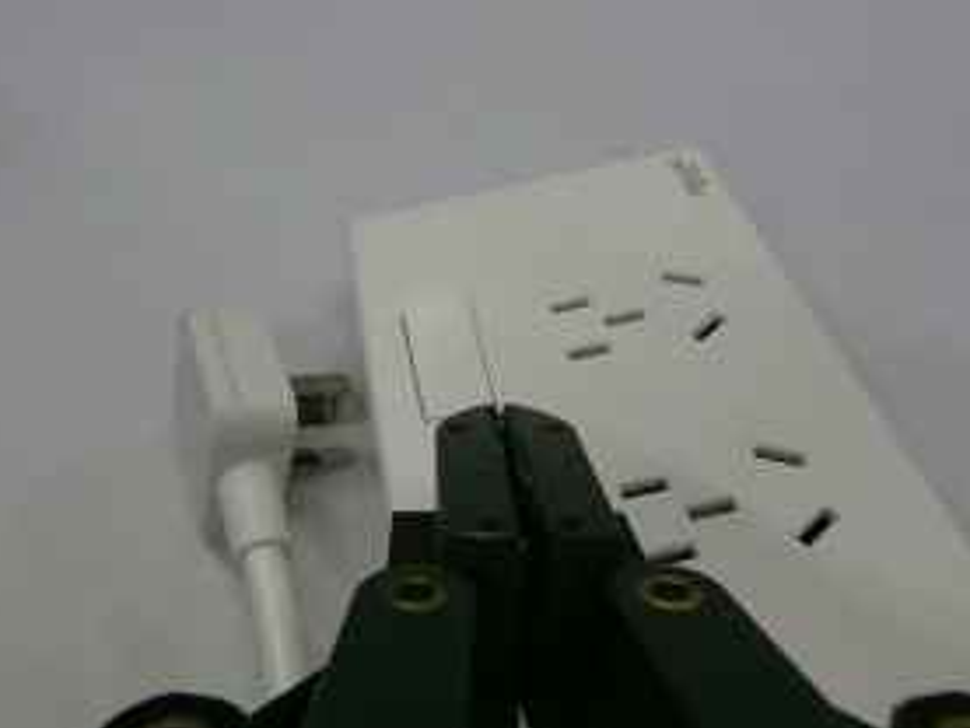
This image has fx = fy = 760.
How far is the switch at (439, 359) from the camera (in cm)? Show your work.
Physical size: about 1.3 cm
Endpoints: (413, 366), (481, 349)
Size in pixels = sqrt((481 - 413)^2 + (366 - 349)^2) = 70 px
Depth = focal length * physical size / size in pixels = 760 * 1.3 / 70 = 14.1 cm
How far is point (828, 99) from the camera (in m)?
0.22
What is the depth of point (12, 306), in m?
0.21
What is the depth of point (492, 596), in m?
0.08
